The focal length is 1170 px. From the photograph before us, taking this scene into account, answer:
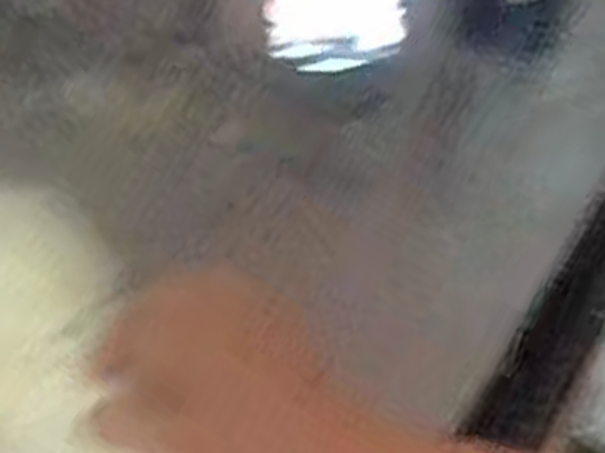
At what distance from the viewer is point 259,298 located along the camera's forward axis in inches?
21.50

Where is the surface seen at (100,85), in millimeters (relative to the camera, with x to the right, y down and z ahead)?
(-120, -84, 695)

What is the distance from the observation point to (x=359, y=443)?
47.1 cm

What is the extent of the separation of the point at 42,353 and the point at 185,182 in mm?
190

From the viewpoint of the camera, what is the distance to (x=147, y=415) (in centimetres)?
52.2

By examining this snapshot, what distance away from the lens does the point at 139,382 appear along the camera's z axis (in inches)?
20.66

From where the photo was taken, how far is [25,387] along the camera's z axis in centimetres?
54.2

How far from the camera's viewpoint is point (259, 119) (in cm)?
69.3

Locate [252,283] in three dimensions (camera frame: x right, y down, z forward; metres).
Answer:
(-0.024, 0.027, 0.550)

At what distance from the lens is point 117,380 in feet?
1.731

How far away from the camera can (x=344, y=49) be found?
0.663 m

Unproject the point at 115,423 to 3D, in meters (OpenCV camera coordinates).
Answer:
(-0.085, 0.090, 0.523)

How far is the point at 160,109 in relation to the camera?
0.698 meters
